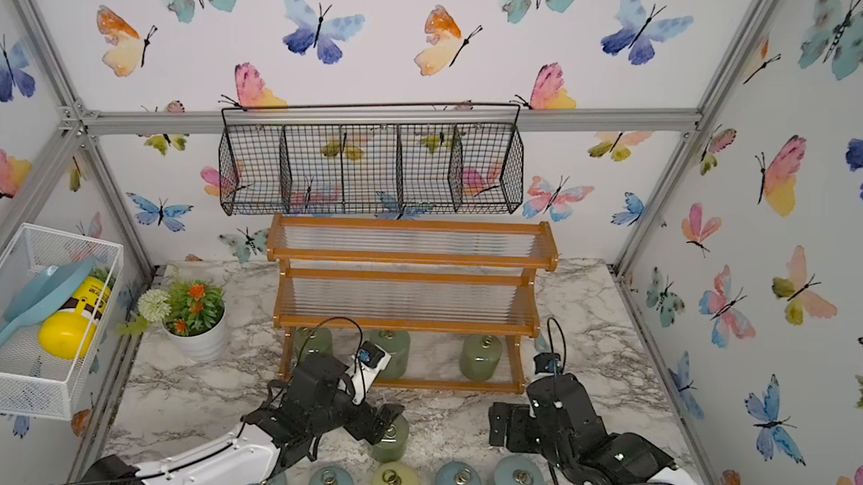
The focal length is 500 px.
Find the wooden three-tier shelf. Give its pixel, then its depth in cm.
(452, 304), 116.5 cm
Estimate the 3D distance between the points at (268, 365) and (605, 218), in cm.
83.9
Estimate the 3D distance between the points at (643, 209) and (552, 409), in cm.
75.4
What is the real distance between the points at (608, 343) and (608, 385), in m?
0.112
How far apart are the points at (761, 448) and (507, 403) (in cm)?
47.9
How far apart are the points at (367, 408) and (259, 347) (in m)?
0.416
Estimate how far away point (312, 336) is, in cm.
97.8
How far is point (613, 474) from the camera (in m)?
0.540
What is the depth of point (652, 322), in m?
1.157
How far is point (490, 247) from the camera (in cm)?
121.8
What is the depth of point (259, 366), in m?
1.060
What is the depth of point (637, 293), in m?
1.225
